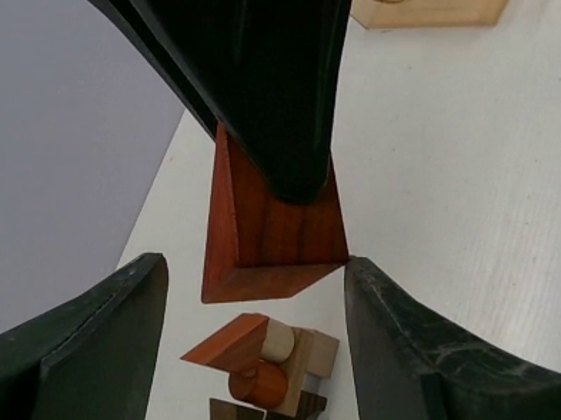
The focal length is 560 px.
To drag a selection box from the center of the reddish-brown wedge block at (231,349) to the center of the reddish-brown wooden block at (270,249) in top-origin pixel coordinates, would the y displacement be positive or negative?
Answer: negative
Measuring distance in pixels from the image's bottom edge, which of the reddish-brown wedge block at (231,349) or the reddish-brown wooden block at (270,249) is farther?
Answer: the reddish-brown wooden block
